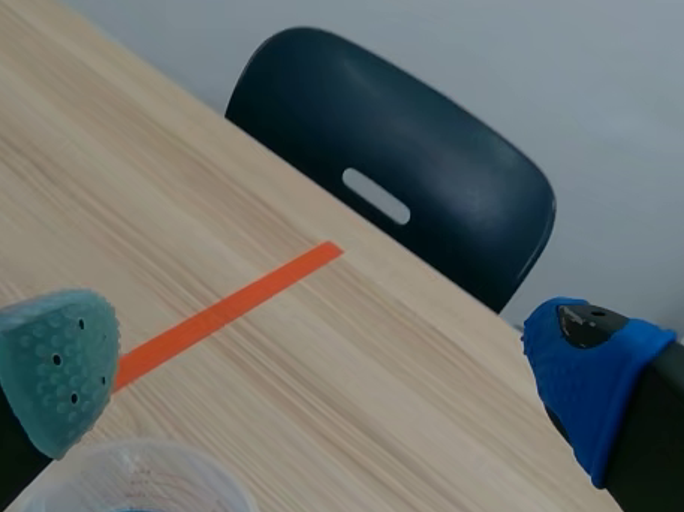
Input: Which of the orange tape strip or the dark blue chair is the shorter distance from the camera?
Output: the orange tape strip
